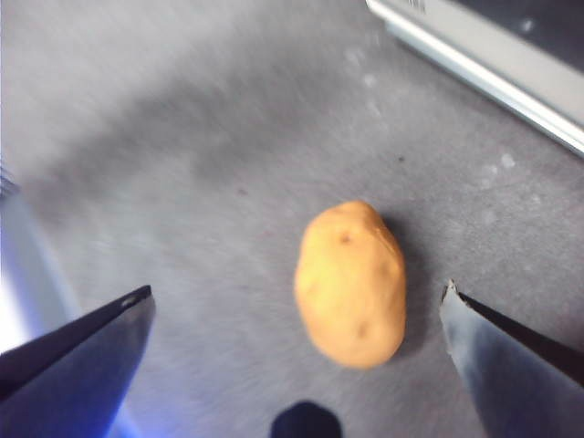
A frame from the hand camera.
| est. distance the potato at (351, 283) to the spot at pixel (172, 298) | 0.146 m |
| the potato at (351, 283) distance to camera | 0.212 m |
| distance camera to the spot at pixel (47, 210) | 0.361 m |
| camera depth of the spot at pixel (283, 389) | 0.253 m |
